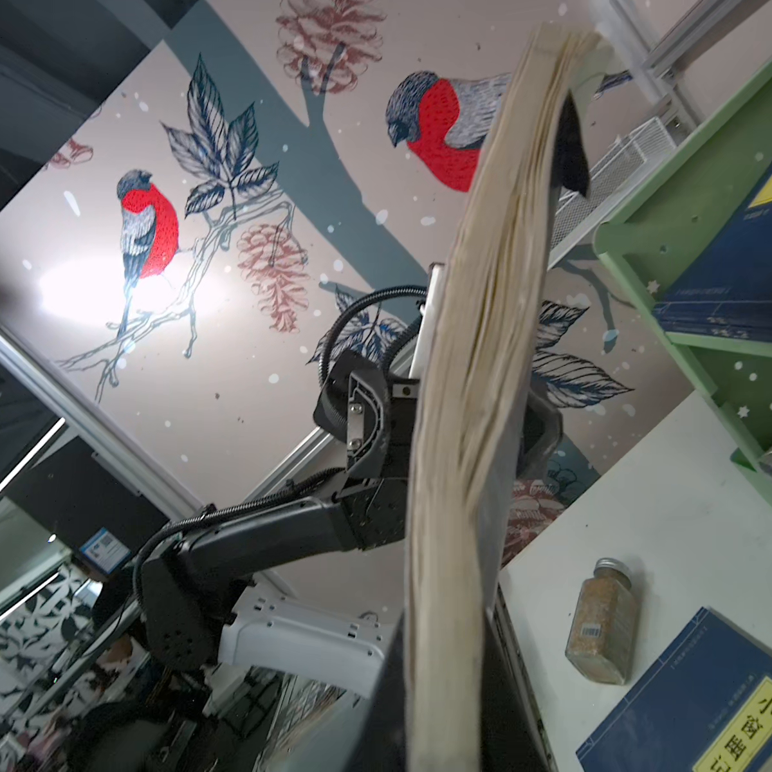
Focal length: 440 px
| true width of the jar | 6.4 cm |
